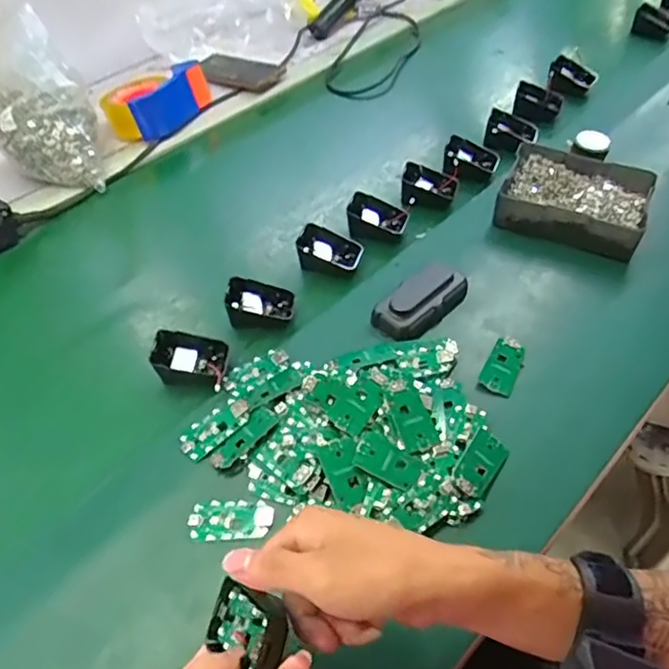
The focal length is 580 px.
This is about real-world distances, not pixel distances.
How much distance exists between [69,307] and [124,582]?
0.524 m

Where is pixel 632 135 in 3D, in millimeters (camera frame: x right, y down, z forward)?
(427, -285, 824)

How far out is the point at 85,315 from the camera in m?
0.879

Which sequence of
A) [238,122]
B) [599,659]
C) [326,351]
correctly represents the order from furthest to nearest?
1. [238,122]
2. [326,351]
3. [599,659]

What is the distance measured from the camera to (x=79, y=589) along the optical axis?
0.450 metres

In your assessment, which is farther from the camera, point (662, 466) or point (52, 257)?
point (662, 466)

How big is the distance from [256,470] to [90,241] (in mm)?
499

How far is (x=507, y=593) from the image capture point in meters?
0.314

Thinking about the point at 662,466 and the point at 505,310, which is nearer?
the point at 505,310

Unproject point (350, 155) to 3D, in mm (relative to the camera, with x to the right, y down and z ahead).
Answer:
(28, -308, 1005)

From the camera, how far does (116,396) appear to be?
0.948 meters

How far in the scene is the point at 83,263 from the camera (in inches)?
32.87

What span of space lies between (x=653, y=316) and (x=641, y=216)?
0.370 feet

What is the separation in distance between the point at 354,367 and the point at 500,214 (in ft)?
0.902

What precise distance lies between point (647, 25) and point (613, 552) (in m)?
1.003

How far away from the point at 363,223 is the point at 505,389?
10.03 inches

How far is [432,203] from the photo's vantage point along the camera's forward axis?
705mm

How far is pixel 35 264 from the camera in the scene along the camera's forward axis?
0.800m

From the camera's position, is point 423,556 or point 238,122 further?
point 238,122

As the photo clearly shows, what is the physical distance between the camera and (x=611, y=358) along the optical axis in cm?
67.8

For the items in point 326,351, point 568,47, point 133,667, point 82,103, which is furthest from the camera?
point 568,47

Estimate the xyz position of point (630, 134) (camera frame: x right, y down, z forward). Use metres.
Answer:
(0.424, -0.287, 0.824)

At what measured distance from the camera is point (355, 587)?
0.981ft
